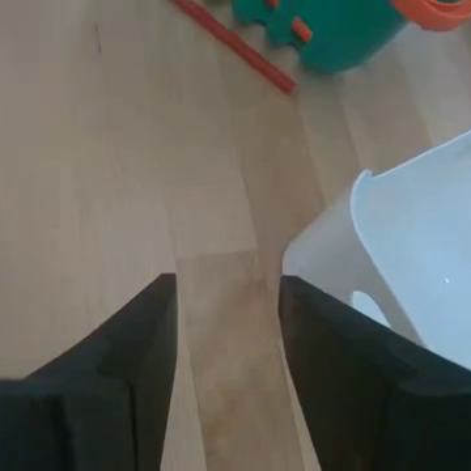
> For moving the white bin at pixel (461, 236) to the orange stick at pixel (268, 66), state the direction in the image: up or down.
Up
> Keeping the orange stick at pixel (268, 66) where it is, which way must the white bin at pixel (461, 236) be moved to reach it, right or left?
Left
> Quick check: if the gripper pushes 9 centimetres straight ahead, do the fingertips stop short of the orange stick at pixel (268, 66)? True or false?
True
